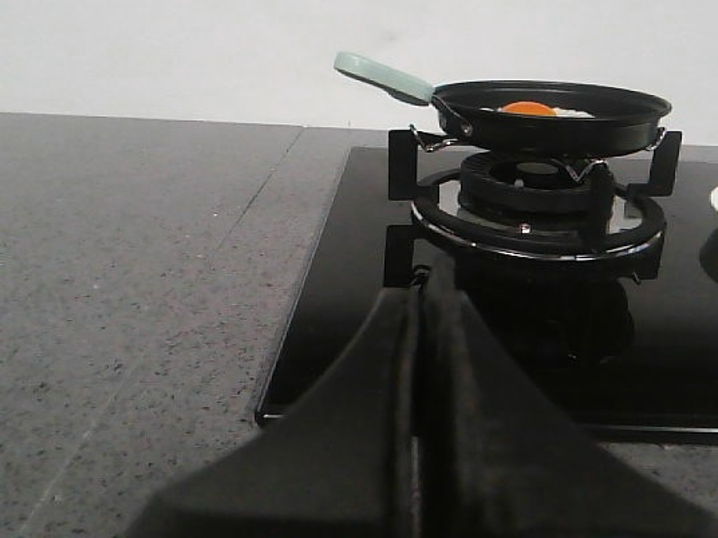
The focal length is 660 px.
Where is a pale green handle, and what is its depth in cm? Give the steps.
Position in the image: (403, 86)
Opposite edges: (335, 60), (431, 97)
Size in the image = sqrt((431 - 335)^2 + (97 - 60)^2) = 103 px
Actual size ≈ 6.1 cm
Depth = focal length * actual size / size in the image = 660 * 6.1 / 103 = 39.1 cm
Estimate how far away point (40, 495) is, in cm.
21.6
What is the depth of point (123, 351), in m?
0.297
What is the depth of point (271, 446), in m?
0.068
